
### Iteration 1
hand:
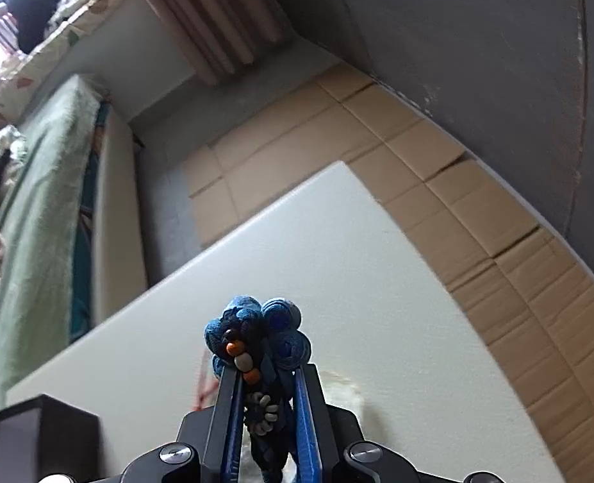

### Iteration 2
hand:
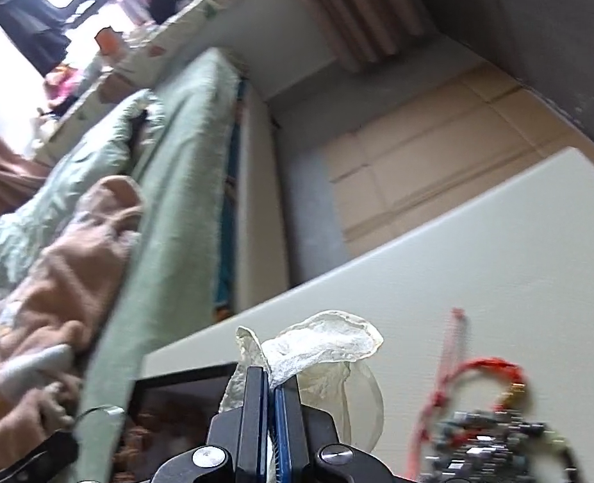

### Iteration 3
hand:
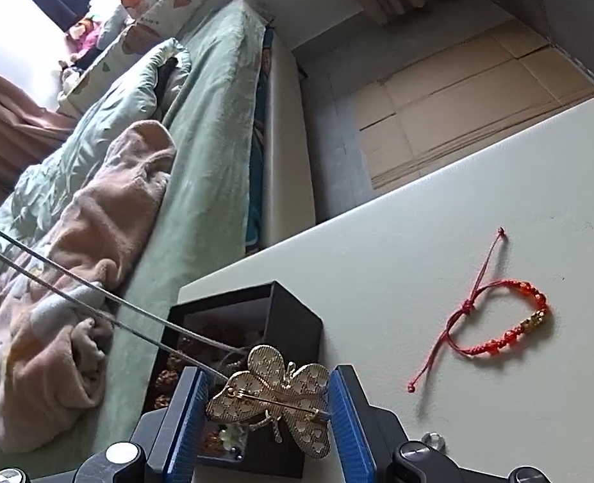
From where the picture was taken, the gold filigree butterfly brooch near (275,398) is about 12.1 centimeters away.
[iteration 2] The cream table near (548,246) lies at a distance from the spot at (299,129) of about 141.0 centimeters.
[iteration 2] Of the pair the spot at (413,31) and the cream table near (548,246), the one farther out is the spot at (413,31).
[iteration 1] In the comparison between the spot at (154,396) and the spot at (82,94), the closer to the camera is the spot at (154,396).
